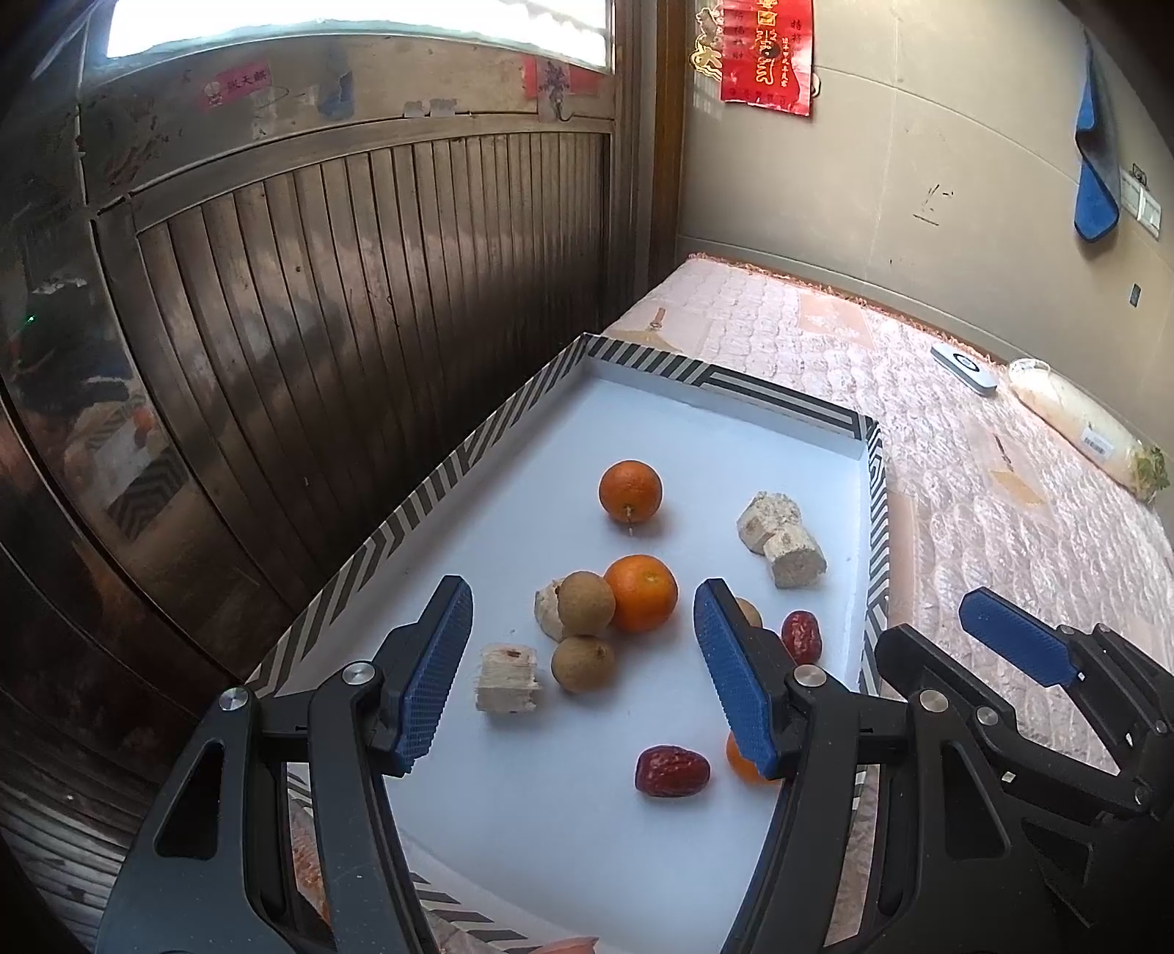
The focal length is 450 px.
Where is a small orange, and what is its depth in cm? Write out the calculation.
Position in the image: (642, 584)
Opposite edges: (635, 555), (650, 630)
Span in the image = √((650 − 635)² + (630 − 555)²) = 76 px
True span ≈ 3.3 cm
Distance from the camera = focal length × true span / span in the image = 450 × 3.3 / 76 = 19.5 cm
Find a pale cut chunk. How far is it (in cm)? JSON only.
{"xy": [768, 511], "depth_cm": 21.9}
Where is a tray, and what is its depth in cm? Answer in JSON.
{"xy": [532, 839], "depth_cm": 12.9}
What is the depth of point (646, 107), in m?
0.538
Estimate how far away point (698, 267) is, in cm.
56.9
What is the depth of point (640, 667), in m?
0.182
